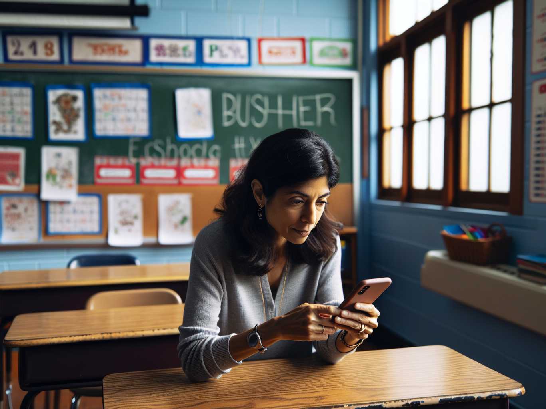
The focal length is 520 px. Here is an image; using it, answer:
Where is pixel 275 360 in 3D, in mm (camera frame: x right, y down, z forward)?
(6, 401, 1341)

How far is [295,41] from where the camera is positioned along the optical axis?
154 inches

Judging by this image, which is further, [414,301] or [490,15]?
[414,301]

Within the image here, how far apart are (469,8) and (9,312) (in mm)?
2796

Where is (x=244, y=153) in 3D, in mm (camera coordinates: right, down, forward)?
(-212, -382, 3885)

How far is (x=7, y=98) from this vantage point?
3525 millimetres

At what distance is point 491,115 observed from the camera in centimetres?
264

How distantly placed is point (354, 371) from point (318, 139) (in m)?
0.59

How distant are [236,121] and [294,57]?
0.65 m

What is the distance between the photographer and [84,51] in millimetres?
3623

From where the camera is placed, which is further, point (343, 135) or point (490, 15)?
point (343, 135)

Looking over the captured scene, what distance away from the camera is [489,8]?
105 inches

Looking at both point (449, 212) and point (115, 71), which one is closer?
point (449, 212)

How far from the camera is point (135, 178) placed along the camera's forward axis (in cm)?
372

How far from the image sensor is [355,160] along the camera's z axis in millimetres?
3999

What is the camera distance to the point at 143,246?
12.2 ft

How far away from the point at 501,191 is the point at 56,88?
9.52 feet

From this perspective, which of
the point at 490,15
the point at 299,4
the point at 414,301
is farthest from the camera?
the point at 299,4

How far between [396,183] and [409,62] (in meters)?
0.83

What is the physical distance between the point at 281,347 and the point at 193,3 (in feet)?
9.93

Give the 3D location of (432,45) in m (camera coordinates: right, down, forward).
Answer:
(0.97, -0.97, 3.19)

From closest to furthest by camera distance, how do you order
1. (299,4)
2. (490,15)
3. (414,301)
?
(490,15), (414,301), (299,4)

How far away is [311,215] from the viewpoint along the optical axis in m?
1.29
